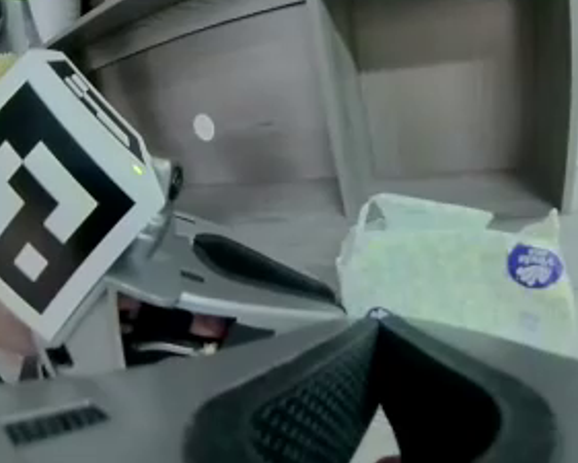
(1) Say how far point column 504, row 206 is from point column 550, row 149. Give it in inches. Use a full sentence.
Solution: The actual distance between point column 504, row 206 and point column 550, row 149 is close to 3.5 in.
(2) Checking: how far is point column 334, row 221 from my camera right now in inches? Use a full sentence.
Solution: Measured from the camera, point column 334, row 221 is 15.2 in away.
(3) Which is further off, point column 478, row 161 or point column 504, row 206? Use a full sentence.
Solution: Seen from the camera, of point column 478, row 161 and point column 504, row 206 the further one is point column 478, row 161.
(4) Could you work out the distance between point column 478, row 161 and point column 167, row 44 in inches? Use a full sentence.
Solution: A string stretched from point column 478, row 161 to point column 167, row 44 would measure 22.0 in.
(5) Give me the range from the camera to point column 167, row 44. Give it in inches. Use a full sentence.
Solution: Looking through the camera, point column 167, row 44 is about 19.5 in away.
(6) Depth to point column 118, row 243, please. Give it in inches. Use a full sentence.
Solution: The estimated depth of point column 118, row 243 from the camera is 4.0 in.
